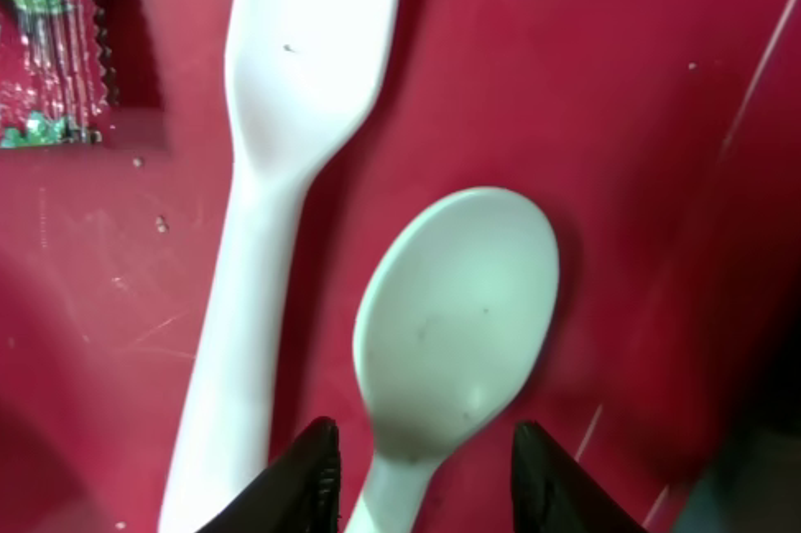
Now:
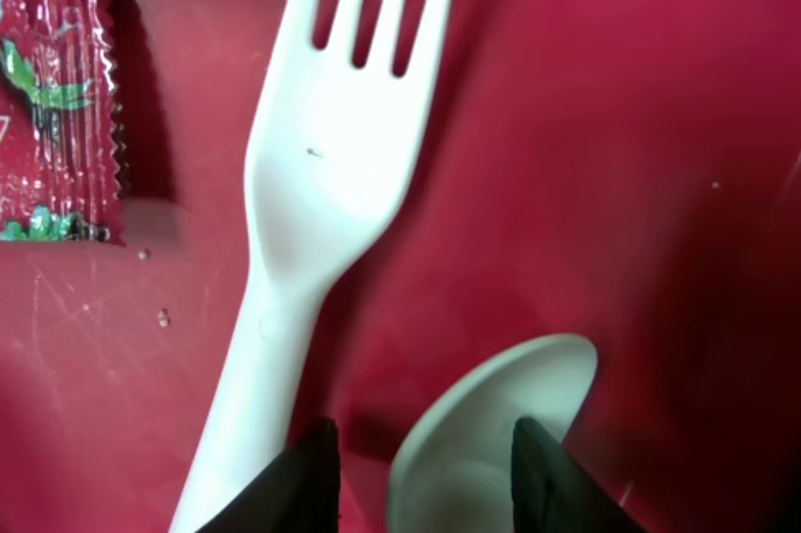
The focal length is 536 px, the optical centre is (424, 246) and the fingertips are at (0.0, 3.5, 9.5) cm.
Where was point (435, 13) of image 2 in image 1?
out of view
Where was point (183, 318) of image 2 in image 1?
[179, 223]
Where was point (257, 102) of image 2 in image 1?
[232, 2]
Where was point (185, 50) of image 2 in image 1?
out of view
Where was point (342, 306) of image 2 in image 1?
[329, 209]
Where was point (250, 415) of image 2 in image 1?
[244, 308]
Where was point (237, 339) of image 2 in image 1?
[227, 235]
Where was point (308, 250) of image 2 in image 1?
[289, 143]
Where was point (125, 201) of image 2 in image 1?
[115, 107]
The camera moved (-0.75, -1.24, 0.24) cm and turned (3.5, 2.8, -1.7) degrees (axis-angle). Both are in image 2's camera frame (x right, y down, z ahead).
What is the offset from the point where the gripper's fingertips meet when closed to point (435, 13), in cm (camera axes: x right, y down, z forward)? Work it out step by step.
Match in image 1: out of view, so can't triangulate
Depth by eye ≈ 7.8 cm
Right of the camera = (x − centre x) × depth / focal length = (435 − 424) × 7.8 / 536 = 0.2 cm
Down from the camera = (y − centre y) × depth / focal length = (13 − 246) × 7.8 / 536 = -3.4 cm
From the fingertips = (right, down, depth) − fingertips = (0.2, -3.4, 7.8) − (0.0, 3.5, 9.5) = (0.2, -6.9, -1.7) cm
Would the fingertips close on that exact spot? no
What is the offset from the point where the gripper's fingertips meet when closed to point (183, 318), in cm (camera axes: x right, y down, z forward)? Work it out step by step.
Match in image 1: (179, 223)
Lens distortion: small
With the camera's turn undone = (179, 223) rotated by (-3.5, -2.8, 1.7) degrees = (147, 248)
Disparity in y = 248 − 318 = -70 px
Pixels from centre = 248 − 246 = 2 px
Depth = (focal length × move down − pixels from centre × move ahead) / disparity = (536 × (-1.24) − 2 × 0.24) / (-70) = (-664.64 − 0.48) / (-70) = -665.12 / (-70) = 9.5 cm
Right of the camera = (x − centre x) × depth / focal length = (183 − 424) × 9.5 / 536 = -4.3 cm
Down from the camera = (y − centre y) × depth / focal length = (318 − 246) × 9.5 / 536 = 1.3 cm
From the fingertips = (right, down, depth) − fingertips = (-4.3, 1.3, 9.5) − (0.0, 3.5, 9.5) = (-4.3, -2.2, 0.0) cm
Would the fingertips close on that exact spot? no
